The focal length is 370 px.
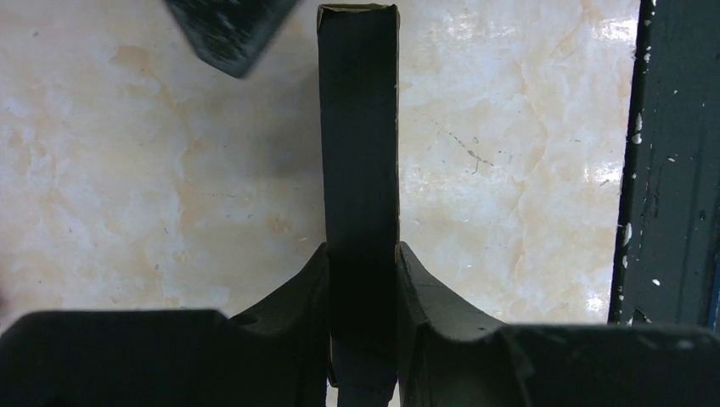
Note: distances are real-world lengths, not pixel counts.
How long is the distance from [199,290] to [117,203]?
65 mm

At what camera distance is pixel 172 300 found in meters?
0.21

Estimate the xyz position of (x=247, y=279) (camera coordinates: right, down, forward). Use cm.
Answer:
(-6.9, 4.4, 21.3)

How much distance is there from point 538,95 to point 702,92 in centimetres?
10.0

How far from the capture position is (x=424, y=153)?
20.9cm

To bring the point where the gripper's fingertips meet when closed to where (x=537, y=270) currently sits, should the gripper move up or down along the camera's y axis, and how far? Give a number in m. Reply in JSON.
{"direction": "down", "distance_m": 0.023}

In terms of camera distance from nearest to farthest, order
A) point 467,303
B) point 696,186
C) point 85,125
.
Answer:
point 467,303
point 85,125
point 696,186

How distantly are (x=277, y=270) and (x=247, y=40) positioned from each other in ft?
0.51

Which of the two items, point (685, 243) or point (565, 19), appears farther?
point (685, 243)

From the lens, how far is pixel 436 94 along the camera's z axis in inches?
8.05

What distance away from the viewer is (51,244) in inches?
7.88

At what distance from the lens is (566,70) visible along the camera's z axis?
0.683ft

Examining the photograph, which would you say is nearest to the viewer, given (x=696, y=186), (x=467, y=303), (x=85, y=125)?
(x=467, y=303)

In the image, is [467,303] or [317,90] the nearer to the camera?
[467,303]

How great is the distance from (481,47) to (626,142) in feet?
0.35

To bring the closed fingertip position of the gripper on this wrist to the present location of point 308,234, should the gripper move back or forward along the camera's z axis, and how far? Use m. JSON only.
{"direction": "forward", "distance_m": 0.062}

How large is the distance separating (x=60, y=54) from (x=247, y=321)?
20.1 centimetres

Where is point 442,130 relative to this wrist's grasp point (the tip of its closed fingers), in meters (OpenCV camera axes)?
(0.044, -0.061, 0.059)

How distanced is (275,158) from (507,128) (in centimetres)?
13.3

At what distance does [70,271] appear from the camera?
0.20 metres

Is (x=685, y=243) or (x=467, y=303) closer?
(x=467, y=303)

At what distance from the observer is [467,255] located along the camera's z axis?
0.727ft

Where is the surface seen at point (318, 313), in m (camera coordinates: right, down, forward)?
(-0.011, 0.026, 0.087)

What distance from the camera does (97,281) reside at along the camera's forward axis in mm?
206

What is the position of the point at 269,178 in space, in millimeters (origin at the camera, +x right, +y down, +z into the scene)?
(-54, -14, 204)

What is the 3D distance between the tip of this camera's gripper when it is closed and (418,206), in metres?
0.07

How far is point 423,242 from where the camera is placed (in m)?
0.22
